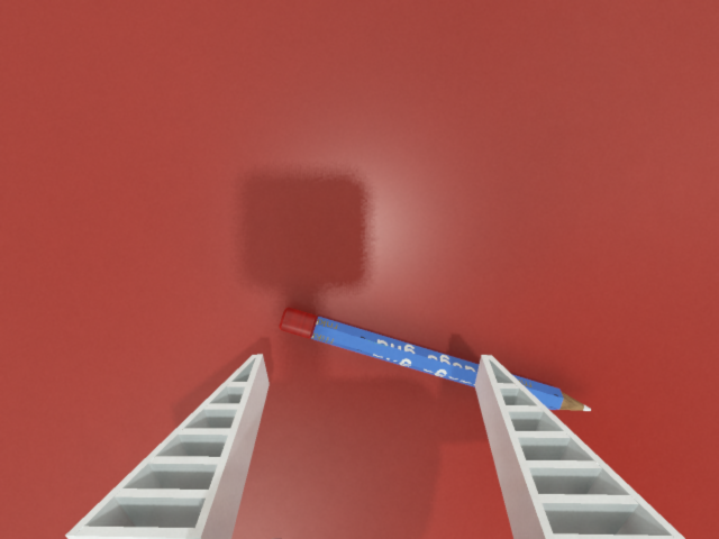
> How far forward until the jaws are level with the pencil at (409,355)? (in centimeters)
approx. 1.5 centimeters
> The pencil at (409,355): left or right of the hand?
right
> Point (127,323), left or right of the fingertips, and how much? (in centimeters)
left by 9.3 centimeters
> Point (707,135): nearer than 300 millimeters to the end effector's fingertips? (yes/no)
yes
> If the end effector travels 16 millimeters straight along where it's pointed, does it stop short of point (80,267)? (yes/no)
yes
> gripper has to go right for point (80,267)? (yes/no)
no
